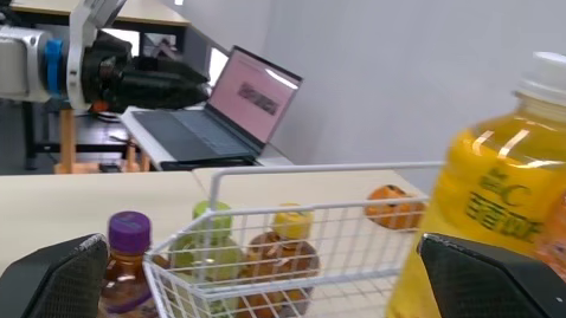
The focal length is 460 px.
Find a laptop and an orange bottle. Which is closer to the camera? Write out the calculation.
Laptop: at (233, 127), depth: about 125.8 cm
Orange bottle: at (281, 255), depth: about 36.2 cm
Comparison: 36.2 < 125.8
Answer: orange bottle
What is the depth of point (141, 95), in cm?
38.0
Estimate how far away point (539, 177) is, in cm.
17.9
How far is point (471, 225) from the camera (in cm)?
19.6
